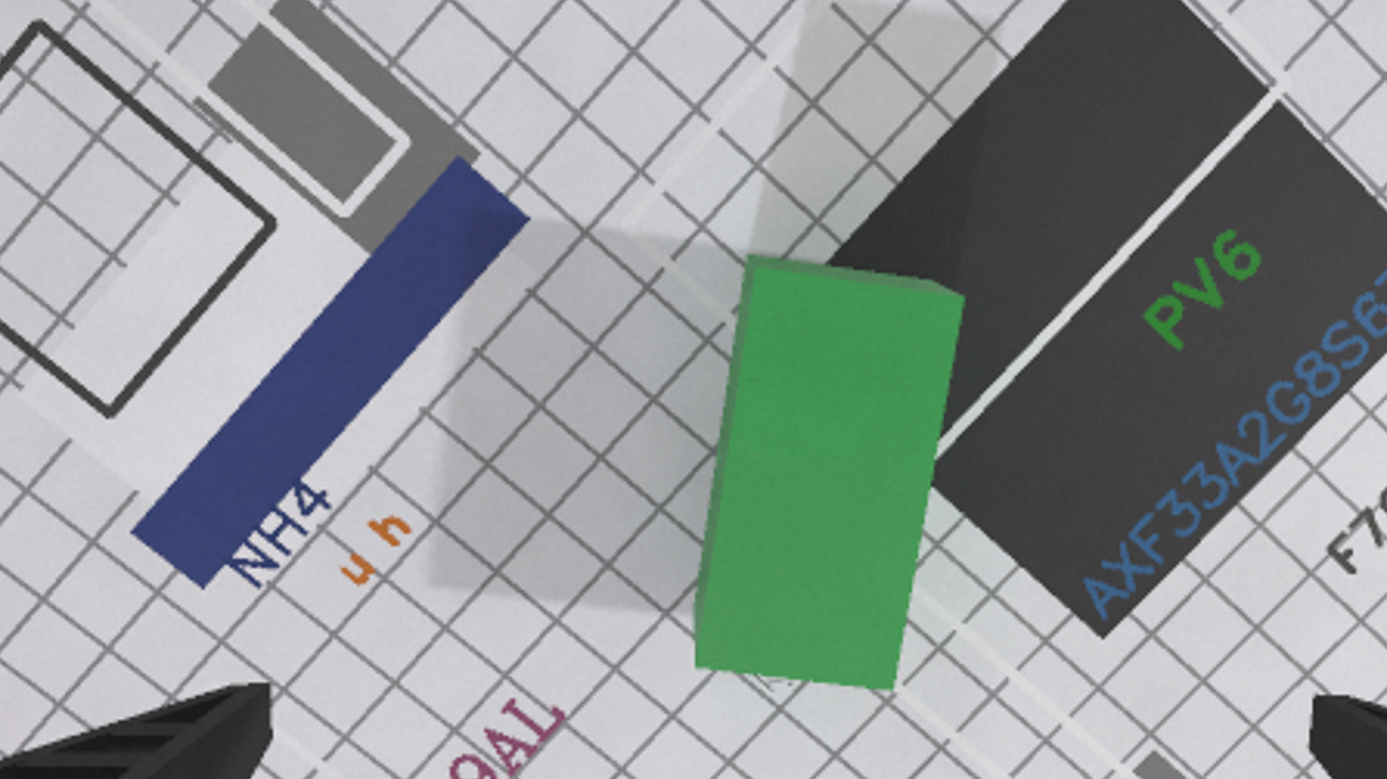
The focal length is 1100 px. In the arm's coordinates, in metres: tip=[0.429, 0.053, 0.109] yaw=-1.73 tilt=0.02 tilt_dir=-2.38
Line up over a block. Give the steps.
Block: pixel (823, 473)
Spot straight below the gripper: (748, 483)
Gap right in the image ≈ 0.012 m
Gap up in the image ≈ 0.002 m
Image right, in the arm's axes = (cos(yaw), sin(yaw)) = (cos(-1.73), sin(-1.73)) = (-0.159, -0.987)
Image up, in the arm's axes = (-sin(yaw), cos(yaw)) = (0.987, -0.159)
Move = gap right × image right + gap up × image up = 0.012 × (-0.159, -0.987) + 0.002 × (0.987, -0.159) = (0.000, -0.012) m
Goal = tip + move = (0.429, 0.053) + (0.000, -0.012) = (0.429, 0.041) m
Length of the move = √(0.000² + (-0.012)²) = 0.012 m
Lined up already (within 0.02 m)? 0.012 < 0.02, so yes
